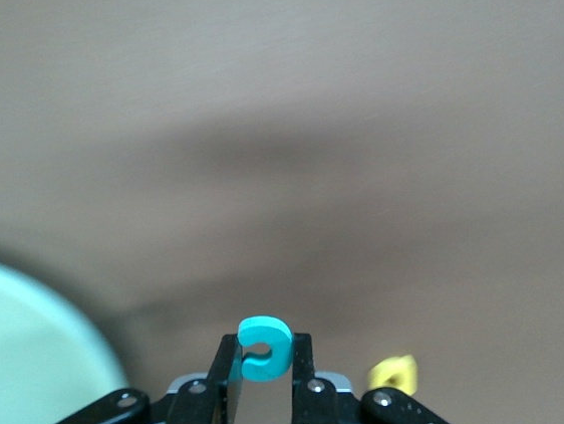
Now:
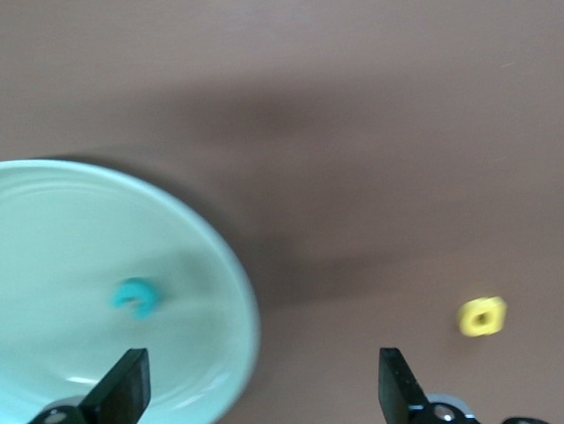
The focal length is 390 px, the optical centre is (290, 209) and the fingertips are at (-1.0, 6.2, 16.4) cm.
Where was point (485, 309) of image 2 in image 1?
[396, 370]
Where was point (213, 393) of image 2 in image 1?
out of view
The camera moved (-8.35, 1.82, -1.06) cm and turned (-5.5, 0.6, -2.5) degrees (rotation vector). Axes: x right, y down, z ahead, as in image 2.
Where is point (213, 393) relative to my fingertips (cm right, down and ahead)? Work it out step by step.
Same point in image 1: out of view, so can't triangulate
Estimated depth ≈ 24.0 cm
Right of the camera = (x - centre x) * depth / focal length = (213 - 290) * 24.0 / 390 = -4.7 cm
Down from the camera = (y - centre y) * depth / focal length = (393 - 209) * 24.0 / 390 = 11.3 cm
From the fingertips = (right, down, depth) - fingertips = (-4.7, 11.3, 24.0) - (-1.0, 6.2, 16.4) = (-3.7, 5.1, 7.6) cm
Between the fingers? no
